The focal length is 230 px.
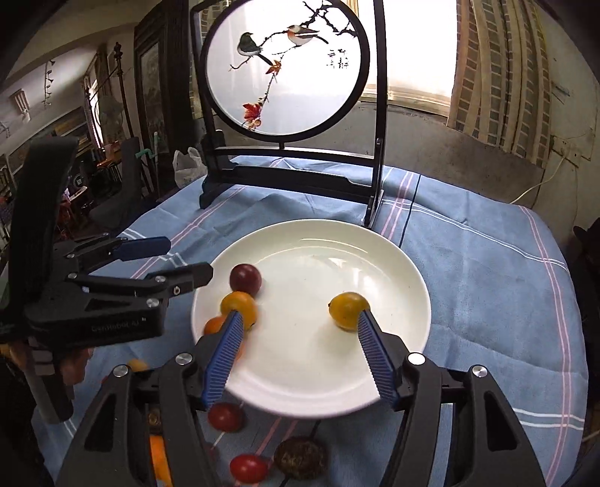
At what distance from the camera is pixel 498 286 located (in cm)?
24.6

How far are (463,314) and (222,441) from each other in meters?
0.298

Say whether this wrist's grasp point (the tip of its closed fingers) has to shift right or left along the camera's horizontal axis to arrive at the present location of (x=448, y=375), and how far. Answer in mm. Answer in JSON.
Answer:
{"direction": "right", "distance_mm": 56}

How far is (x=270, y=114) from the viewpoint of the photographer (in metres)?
0.338

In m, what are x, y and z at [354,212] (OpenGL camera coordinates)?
(0.094, 0.075, -0.398)

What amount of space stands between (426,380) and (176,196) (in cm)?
58.2

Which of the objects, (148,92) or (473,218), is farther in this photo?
(148,92)

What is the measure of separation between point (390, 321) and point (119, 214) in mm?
1979

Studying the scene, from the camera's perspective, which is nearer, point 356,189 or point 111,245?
point 111,245

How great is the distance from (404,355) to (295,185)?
0.374 metres

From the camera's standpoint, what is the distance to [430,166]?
84.7 cm

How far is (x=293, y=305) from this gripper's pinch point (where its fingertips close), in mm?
130

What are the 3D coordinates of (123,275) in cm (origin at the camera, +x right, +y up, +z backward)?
(-30.9, -3.5, -31.1)

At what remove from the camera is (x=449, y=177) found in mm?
820

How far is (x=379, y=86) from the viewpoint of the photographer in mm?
238

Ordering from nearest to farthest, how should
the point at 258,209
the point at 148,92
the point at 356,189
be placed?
the point at 356,189 → the point at 258,209 → the point at 148,92

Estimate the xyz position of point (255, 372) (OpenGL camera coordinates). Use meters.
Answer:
(-0.044, -0.113, -0.197)

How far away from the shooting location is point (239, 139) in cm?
119.6

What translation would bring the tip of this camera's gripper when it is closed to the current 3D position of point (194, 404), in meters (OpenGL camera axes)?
(-0.038, -0.014, 0.069)

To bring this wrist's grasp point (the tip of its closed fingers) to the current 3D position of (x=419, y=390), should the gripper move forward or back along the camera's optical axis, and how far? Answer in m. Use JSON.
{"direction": "back", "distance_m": 0.070}

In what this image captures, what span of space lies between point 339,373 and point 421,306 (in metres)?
0.108

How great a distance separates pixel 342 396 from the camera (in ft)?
0.542

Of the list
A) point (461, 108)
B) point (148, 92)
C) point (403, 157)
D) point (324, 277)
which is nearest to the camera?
point (324, 277)

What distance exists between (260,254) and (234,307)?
109mm

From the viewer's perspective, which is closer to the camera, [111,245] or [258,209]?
[111,245]

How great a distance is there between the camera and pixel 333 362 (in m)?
0.203

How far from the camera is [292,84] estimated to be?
0.291m
